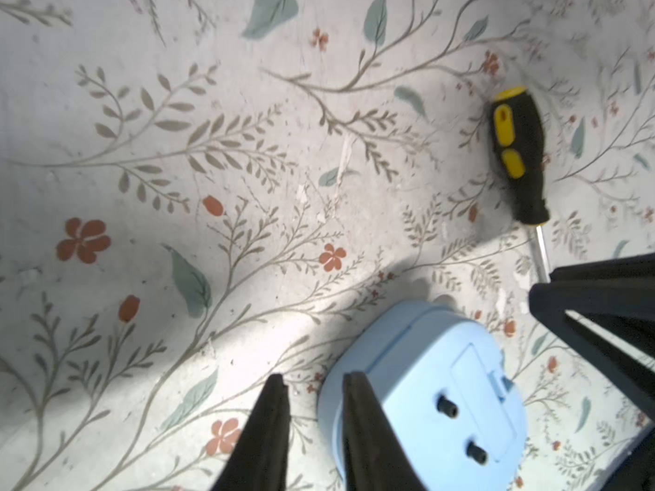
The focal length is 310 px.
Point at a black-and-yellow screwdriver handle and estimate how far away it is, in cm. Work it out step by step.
Location: (515, 123)
Endpoints: (508, 90), (535, 225)
Span in pixels = √((535 - 508)² + (225 - 90)²) = 138 px
Actual span ≈ 8.0 cm
Distance from the camera = focal length × actual span / span in pixels = 310 × 8.0 / 138 = 18.0 cm
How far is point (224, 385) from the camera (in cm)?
13.4
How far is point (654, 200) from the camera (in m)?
0.288
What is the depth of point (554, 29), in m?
0.229
